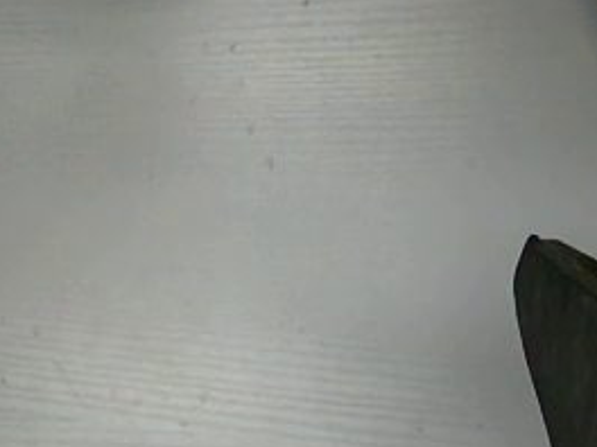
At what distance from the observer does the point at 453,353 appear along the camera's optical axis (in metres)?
0.358

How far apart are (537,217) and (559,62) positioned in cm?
6.1

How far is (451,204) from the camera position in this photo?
355 mm

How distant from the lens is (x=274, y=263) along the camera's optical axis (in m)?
0.368

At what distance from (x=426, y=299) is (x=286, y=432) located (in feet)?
0.259

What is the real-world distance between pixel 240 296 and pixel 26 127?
0.120 m

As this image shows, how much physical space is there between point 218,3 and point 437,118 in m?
0.102

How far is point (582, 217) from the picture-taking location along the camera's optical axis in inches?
13.68

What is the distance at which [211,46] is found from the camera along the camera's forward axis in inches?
14.43

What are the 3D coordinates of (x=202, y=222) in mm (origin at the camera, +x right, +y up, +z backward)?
(-40, 1, -372)

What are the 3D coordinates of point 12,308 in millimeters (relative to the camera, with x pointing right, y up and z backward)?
(-125, -37, -388)

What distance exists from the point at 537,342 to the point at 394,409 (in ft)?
0.750

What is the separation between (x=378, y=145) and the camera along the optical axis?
0.358 metres

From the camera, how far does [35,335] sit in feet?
1.268

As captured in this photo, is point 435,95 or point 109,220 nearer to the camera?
point 435,95

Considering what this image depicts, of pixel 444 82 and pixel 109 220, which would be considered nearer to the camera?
pixel 444 82

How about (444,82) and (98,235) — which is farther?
(98,235)

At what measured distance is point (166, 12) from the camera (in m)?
0.369

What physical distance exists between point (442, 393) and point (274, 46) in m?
0.154

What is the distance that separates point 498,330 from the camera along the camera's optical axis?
355mm

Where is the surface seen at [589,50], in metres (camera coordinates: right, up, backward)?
(0.111, 0.067, -0.343)
